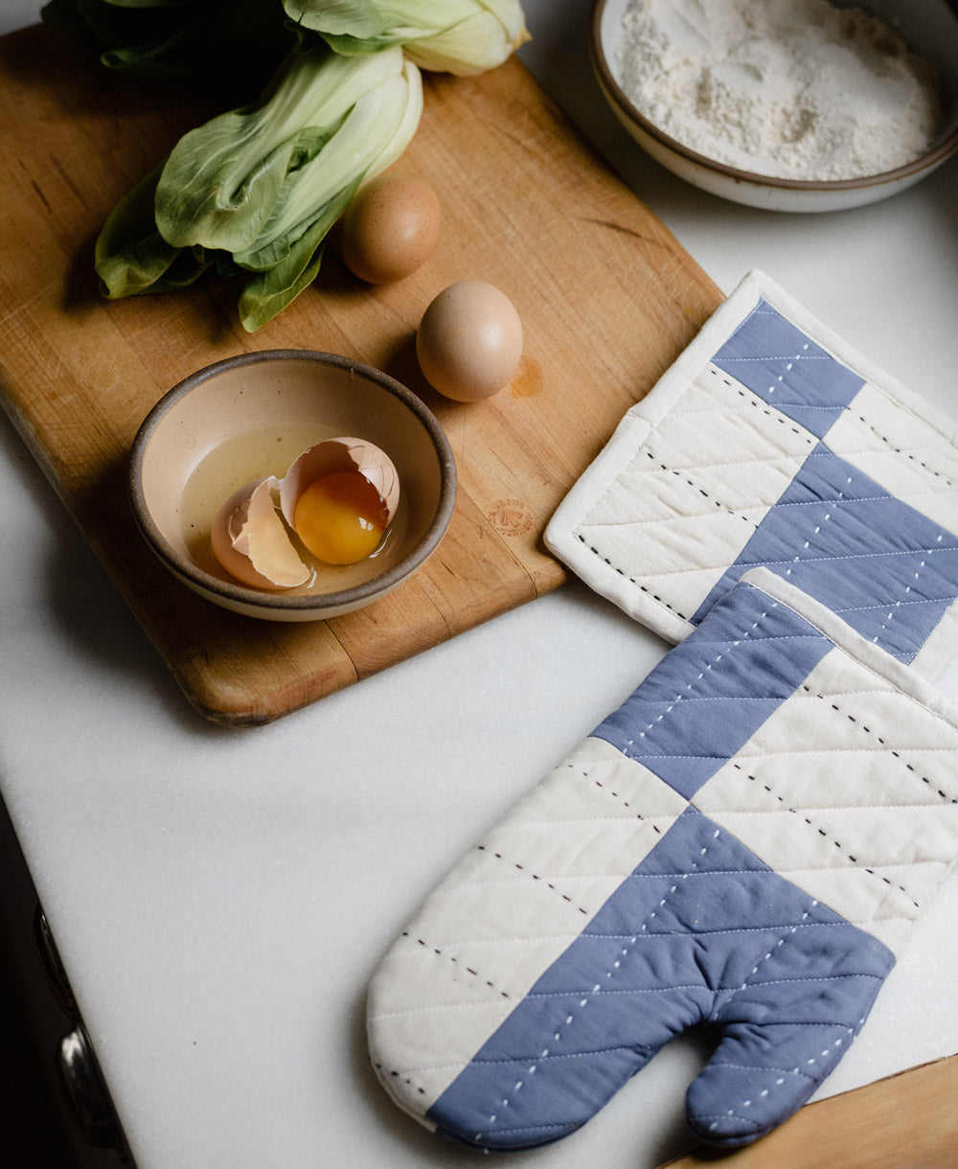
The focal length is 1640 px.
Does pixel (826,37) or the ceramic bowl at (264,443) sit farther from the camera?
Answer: Pixel (826,37)
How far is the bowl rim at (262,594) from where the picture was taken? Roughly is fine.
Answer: About 0.67 m
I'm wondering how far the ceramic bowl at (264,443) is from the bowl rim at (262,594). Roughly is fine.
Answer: About 0.10 m
